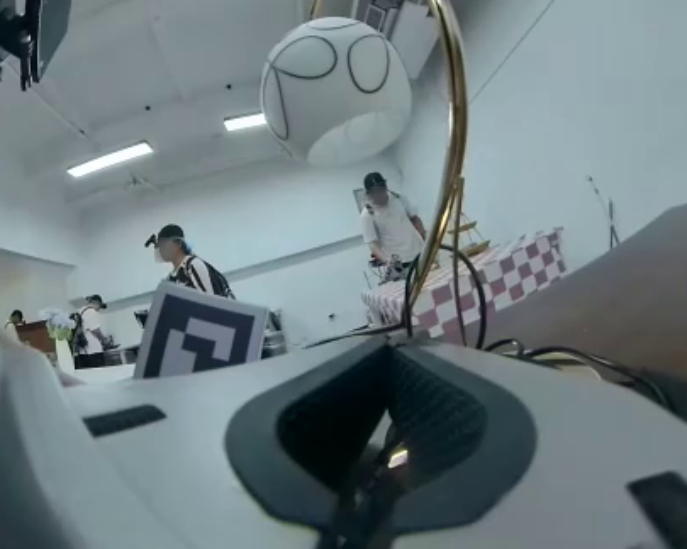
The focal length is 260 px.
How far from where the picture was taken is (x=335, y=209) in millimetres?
3859

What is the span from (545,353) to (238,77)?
134.96 inches

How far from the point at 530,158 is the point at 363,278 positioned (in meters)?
2.822

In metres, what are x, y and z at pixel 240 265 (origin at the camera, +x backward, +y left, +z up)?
(-3.700, 1.494, 0.096)

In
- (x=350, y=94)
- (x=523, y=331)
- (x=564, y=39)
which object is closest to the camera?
(x=350, y=94)

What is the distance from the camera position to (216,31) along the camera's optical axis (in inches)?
65.99

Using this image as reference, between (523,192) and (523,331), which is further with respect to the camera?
(523,192)

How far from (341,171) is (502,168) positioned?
102.05 inches

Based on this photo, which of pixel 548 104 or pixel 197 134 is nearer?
pixel 548 104

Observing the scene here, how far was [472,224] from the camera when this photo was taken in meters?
1.553

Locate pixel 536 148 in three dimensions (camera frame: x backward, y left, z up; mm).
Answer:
(-1448, -1487, 915)

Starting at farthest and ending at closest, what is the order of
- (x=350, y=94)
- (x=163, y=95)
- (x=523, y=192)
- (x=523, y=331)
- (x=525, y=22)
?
(x=163, y=95) → (x=523, y=192) → (x=525, y=22) → (x=523, y=331) → (x=350, y=94)

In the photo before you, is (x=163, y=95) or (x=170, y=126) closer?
(x=163, y=95)

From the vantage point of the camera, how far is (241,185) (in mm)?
3689

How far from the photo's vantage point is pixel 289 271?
3.805 m

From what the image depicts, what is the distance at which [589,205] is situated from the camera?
4.057 ft

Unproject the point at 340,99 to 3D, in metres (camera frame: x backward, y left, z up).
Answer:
(-0.140, 0.006, 0.112)

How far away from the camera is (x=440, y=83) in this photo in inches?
84.98

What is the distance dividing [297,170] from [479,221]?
9.149 ft

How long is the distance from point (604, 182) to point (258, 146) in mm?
4176

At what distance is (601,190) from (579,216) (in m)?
0.274

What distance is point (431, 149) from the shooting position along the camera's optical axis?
2831mm

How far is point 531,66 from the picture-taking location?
1.126 meters
